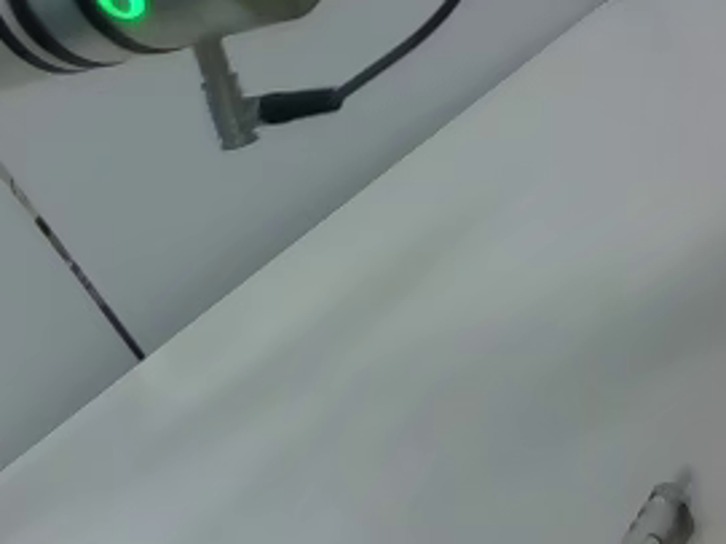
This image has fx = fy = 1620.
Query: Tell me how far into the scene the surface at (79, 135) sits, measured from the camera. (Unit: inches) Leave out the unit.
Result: 33.7
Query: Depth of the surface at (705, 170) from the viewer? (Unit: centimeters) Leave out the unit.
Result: 65.8
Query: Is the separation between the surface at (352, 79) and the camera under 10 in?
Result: no
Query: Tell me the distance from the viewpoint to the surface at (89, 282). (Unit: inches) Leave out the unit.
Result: 34.4
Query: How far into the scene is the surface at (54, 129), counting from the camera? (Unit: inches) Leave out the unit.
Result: 33.5
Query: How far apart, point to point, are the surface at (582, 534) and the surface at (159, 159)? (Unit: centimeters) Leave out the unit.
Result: 45.3
